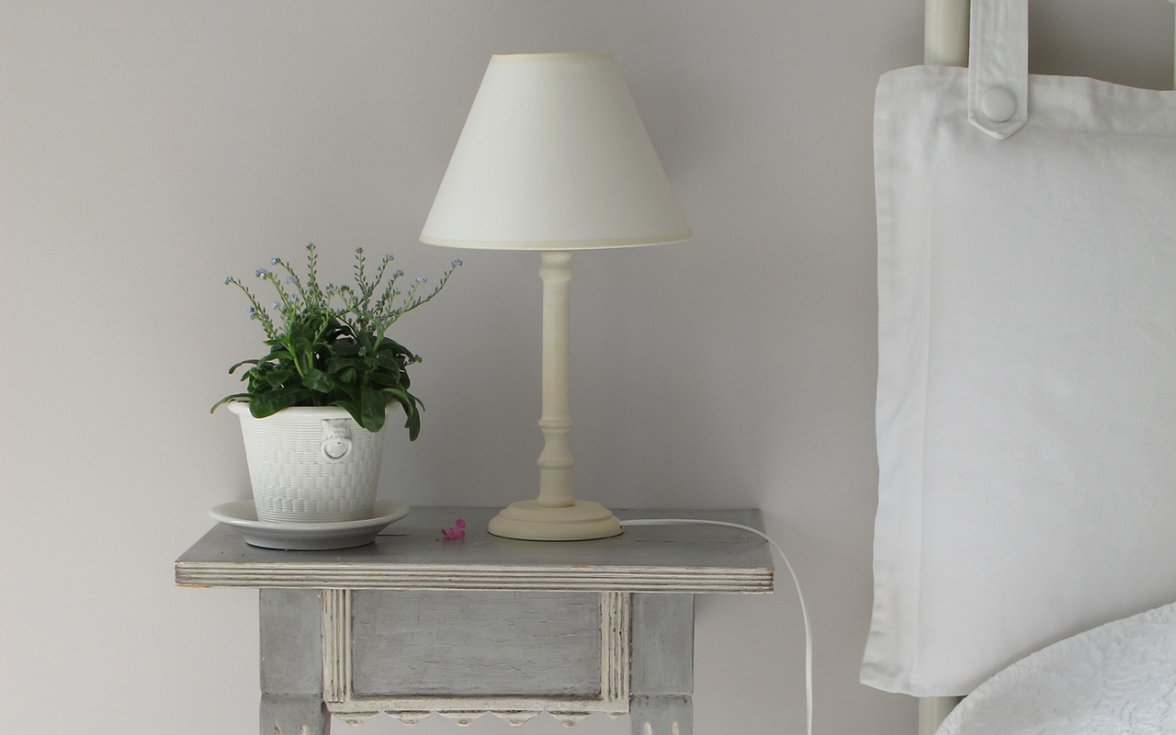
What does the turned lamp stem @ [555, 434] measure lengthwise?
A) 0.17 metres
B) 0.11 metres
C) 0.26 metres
C
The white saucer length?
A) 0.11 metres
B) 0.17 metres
B
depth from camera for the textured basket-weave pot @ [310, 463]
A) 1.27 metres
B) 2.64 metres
A
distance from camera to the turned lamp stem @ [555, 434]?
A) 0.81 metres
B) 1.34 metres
B
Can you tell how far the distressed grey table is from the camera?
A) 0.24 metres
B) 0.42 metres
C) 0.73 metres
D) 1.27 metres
D
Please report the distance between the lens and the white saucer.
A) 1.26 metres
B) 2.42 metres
A
